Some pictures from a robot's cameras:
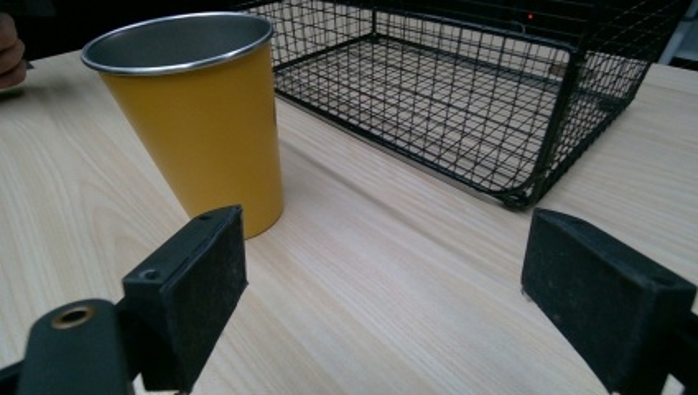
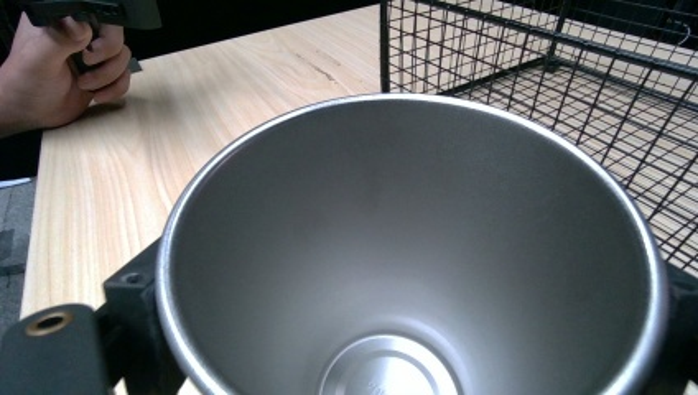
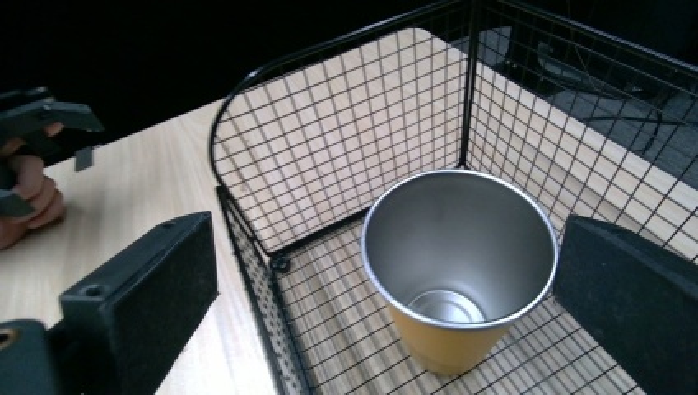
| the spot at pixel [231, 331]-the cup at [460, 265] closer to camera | the cup at [460, 265] |
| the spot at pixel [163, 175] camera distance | 42 cm |
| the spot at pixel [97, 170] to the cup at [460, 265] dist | 44 cm |
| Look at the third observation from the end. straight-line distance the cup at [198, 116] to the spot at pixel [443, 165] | 18 cm |
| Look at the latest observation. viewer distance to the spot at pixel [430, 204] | 20 cm |
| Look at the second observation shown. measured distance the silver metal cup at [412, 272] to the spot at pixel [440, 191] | 3 cm |
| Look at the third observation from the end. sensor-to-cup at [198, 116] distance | 16 cm |
